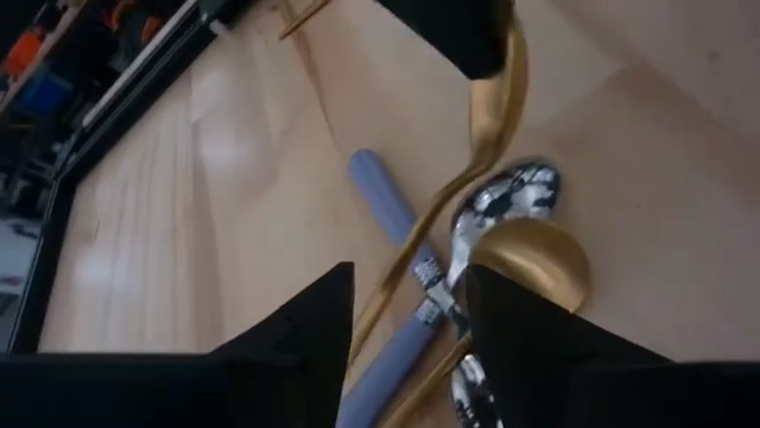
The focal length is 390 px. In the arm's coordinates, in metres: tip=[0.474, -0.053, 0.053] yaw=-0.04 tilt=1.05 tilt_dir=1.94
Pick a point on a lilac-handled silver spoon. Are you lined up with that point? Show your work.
Lilac-handled silver spoon: pixel (406, 344)
Spot straight below the gripper: (488, 328)
Gap right in the image ≈ -0.033 m
Gap up in the image ≈ -0.002 m
Image right, in the arm's axes = (cos(yaw), sin(yaw)) = (cos(-0.04), sin(-0.04)) = (0.999, -0.040)
Image up, in the arm's axes = (-sin(yaw), cos(yaw)) = (0.040, 0.999)
Move = gap right · image right + gap up · image up = -0.033 · (0.999, -0.040) + (-0.002) · (0.040, 0.999) = (-0.033, -0.001) m
Target = tip + move = (0.474, -0.053) + (-0.033, -0.001) = (0.441, -0.054) m
Length of the move = √((-0.033)² + (-0.001)²) = 0.033 m
Lined up (within 0.02 m)? 0.033 ≥ 0.02, so no
